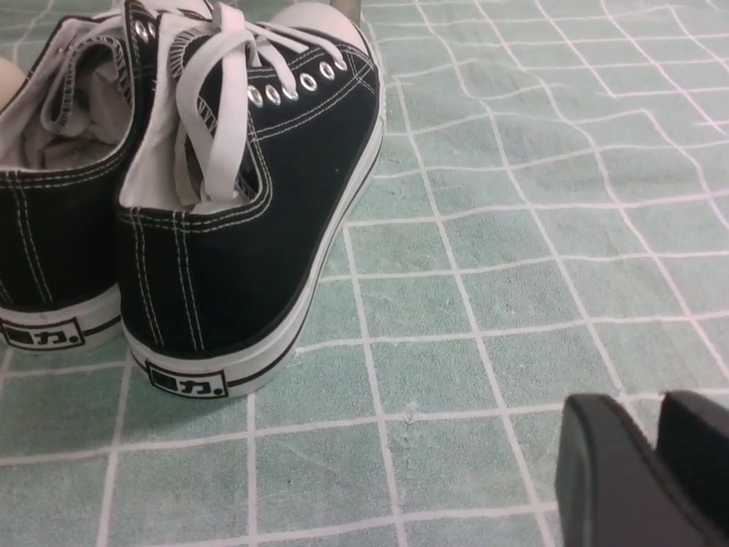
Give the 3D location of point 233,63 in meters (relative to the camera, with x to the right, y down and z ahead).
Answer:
(-0.043, -0.069, 0.225)

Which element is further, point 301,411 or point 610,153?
point 610,153

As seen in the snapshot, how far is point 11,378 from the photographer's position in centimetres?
26.9

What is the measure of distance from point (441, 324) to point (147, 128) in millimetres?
144

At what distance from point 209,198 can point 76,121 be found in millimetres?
82

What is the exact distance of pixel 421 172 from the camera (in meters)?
0.373

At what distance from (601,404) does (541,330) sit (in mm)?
181

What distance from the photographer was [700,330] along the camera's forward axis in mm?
297

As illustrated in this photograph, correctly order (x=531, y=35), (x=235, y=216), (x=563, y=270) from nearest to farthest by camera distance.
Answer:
1. (x=235, y=216)
2. (x=563, y=270)
3. (x=531, y=35)

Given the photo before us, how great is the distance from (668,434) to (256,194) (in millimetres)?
151

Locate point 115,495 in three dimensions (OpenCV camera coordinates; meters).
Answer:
(-0.086, 0.077, 0.235)

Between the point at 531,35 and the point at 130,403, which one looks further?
the point at 531,35

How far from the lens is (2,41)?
457 millimetres

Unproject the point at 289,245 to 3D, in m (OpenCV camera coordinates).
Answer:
(-0.027, -0.010, 0.245)

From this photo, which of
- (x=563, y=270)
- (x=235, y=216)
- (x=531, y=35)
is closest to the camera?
(x=235, y=216)

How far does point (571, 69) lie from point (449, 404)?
28.3cm

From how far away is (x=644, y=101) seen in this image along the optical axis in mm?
429

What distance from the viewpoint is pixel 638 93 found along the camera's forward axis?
0.437 metres

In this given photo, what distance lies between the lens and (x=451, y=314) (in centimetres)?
30.0

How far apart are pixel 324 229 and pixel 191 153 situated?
64mm

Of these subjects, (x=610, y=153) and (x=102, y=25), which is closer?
(x=102, y=25)

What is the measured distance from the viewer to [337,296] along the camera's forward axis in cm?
30.5

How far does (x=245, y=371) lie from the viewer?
0.255 meters
